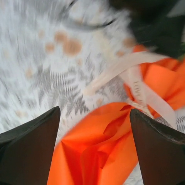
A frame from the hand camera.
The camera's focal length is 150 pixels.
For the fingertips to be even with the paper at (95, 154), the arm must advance 1 centimeter.
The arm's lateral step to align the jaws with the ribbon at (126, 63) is 6 centimeters to the right.
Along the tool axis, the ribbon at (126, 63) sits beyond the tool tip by 16 centimeters.
